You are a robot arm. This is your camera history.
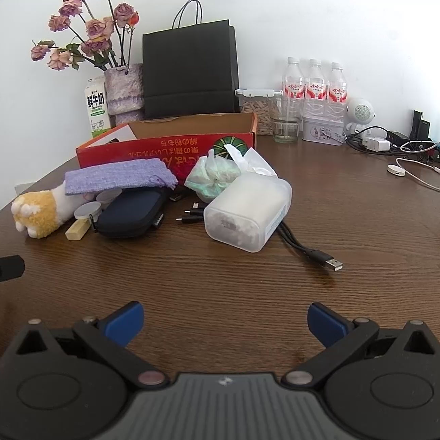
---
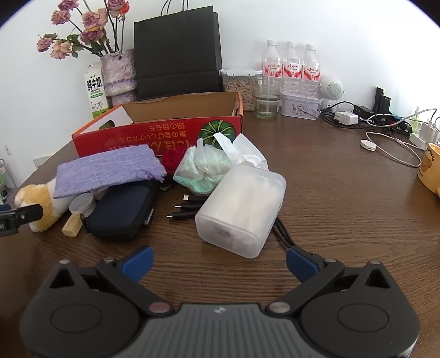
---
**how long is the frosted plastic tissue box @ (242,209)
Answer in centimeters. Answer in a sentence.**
My estimate is 8.9 cm.

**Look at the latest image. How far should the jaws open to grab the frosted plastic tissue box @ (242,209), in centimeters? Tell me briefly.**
6.4 cm or so.

